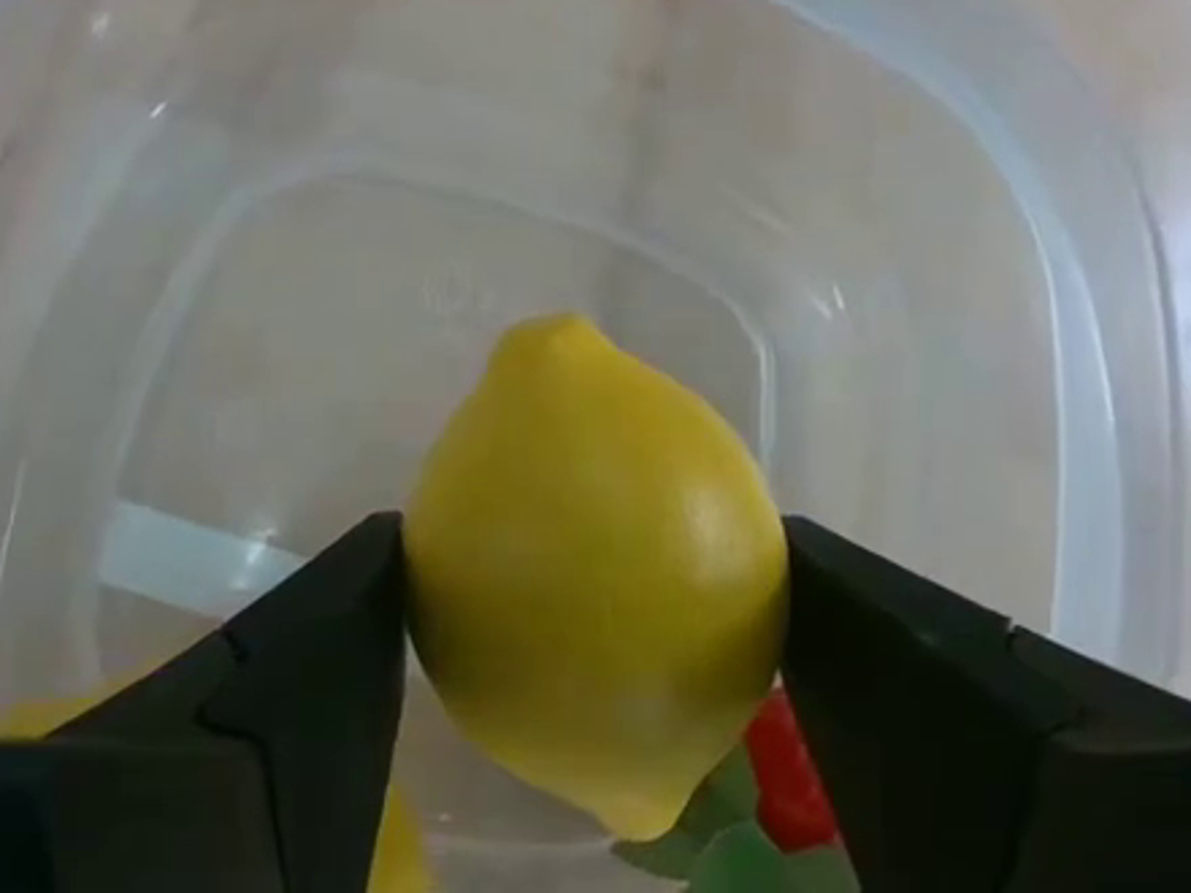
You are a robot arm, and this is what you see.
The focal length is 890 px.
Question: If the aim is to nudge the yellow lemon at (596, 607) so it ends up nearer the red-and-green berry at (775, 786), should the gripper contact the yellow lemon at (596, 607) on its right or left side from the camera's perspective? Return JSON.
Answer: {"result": "left"}

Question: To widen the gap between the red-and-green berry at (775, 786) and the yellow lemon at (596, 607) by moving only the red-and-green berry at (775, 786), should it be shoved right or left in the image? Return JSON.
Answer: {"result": "right"}

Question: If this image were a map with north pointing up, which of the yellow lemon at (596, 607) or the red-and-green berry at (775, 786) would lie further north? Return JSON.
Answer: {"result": "the yellow lemon"}

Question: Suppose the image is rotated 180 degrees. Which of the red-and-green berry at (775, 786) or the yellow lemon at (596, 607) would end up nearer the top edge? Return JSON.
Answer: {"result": "the red-and-green berry"}

